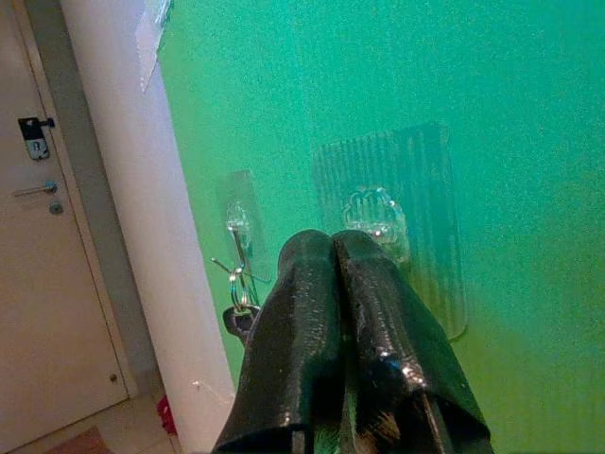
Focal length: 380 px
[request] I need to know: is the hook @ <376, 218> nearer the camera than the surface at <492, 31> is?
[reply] no
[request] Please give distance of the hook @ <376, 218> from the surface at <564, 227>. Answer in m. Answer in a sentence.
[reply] The 3D distance between the hook @ <376, 218> and the surface at <564, 227> comes to 0.049 metres.
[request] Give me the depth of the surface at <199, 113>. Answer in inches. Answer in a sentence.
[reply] Measured from the camera, the surface at <199, 113> is 8.6 inches away.
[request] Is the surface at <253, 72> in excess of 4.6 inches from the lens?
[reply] yes
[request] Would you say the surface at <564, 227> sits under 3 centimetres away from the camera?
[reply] no
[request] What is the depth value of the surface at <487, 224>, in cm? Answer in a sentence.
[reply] Measured from the camera, the surface at <487, 224> is 8.6 centimetres away.
